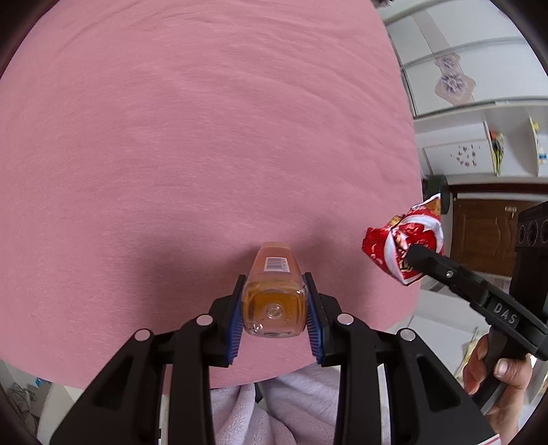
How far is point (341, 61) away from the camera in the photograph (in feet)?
0.965

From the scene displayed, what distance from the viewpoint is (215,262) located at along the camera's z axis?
0.215 meters

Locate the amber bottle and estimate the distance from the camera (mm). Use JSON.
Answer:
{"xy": [274, 301], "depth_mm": 86}

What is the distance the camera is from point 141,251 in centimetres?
18.0

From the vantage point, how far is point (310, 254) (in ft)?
0.885

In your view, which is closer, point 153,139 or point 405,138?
point 153,139

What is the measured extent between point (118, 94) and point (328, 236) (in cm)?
32.3

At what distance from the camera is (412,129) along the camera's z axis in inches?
16.75

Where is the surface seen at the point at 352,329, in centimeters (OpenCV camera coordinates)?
(2.9, 3.7, 6.8)

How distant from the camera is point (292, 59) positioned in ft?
0.811

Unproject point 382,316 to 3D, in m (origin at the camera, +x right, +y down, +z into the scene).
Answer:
(0.218, 0.177, 0.360)

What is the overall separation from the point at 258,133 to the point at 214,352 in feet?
0.750

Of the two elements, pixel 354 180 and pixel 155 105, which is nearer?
pixel 155 105

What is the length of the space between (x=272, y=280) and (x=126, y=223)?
0.552 feet

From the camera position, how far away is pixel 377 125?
33.9 centimetres

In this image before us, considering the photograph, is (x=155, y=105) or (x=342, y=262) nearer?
(x=155, y=105)

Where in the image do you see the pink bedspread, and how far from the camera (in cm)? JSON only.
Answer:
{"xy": [188, 136], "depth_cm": 19.5}

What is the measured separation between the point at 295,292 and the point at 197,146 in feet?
0.602

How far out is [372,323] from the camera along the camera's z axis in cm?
34.6
